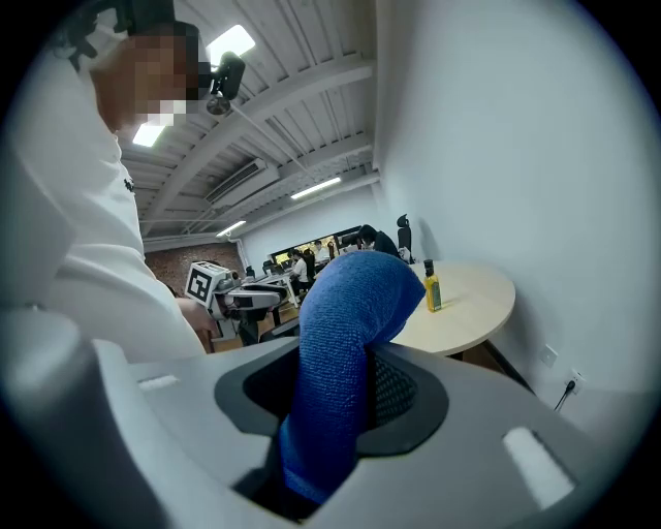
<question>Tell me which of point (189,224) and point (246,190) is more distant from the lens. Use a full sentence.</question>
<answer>Of point (189,224) and point (246,190), the more remote from the camera is point (189,224).</answer>
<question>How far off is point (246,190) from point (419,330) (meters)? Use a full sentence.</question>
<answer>The distance separating point (419,330) and point (246,190) is roughly 3.45 meters.</answer>
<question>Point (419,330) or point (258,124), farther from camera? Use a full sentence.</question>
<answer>Of point (419,330) and point (258,124), the one with the larger depth is point (258,124).</answer>
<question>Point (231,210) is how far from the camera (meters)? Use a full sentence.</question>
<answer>The estimated depth of point (231,210) from the camera is 3.38 meters.</answer>
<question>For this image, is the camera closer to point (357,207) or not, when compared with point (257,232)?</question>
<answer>yes</answer>
